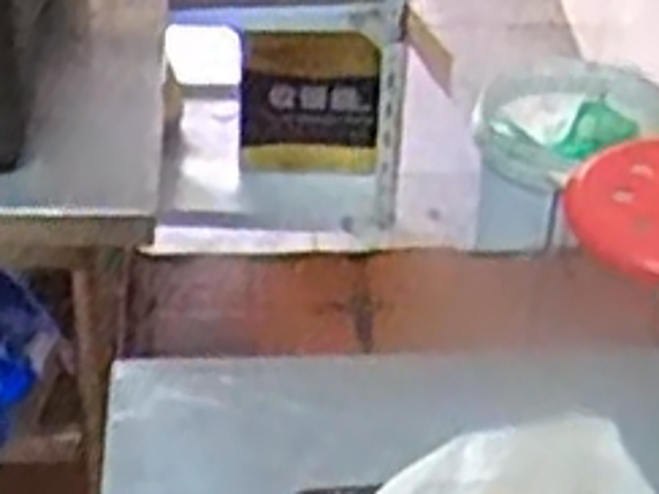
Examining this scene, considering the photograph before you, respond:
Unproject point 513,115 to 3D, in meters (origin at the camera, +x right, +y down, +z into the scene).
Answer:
(0.323, -0.230, 2.849)

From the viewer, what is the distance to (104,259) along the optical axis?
165.0 cm

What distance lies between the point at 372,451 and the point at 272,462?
55 millimetres

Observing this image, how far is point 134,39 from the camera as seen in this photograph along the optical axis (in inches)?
86.20

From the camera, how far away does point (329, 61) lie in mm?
2566

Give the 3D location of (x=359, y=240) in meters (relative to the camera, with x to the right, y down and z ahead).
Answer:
(0.049, -0.011, 2.668)

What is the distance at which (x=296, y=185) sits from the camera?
2.712m

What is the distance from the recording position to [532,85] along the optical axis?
2800 millimetres

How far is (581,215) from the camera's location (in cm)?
192.7

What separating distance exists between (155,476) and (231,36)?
1815 millimetres

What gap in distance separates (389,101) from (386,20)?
18.8 centimetres

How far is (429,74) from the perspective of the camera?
294.4cm

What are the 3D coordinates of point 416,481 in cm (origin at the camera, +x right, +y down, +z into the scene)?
(3.4, 9.2, 64.1)

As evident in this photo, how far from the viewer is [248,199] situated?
8.886ft

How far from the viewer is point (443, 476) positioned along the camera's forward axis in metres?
0.643

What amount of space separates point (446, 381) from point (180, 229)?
5.846 feet
